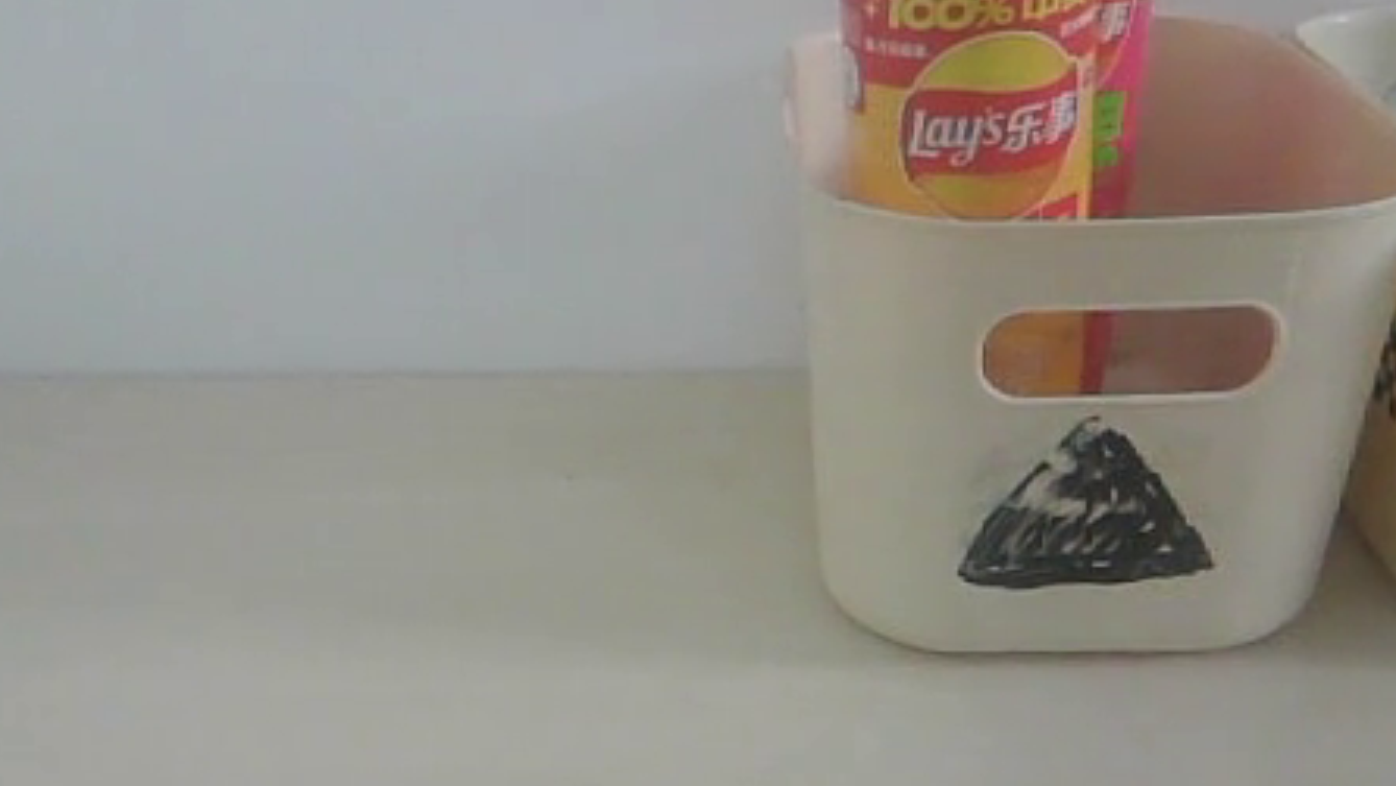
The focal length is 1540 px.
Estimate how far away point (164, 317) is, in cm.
69.1
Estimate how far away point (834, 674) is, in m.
0.48
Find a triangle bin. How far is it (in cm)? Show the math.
Position in the image: (896, 421)
Opposite edges: (808, 356), (1390, 322)
Apparent size = sqrt((1390 - 808)**2 + (356 - 322)**2) = 583 px
Physical size ~ 16.1 cm
Distance = focal length * physical size / apparent size = 1540 * 16.1 / 583 = 42.5 cm
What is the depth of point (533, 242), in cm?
66.5
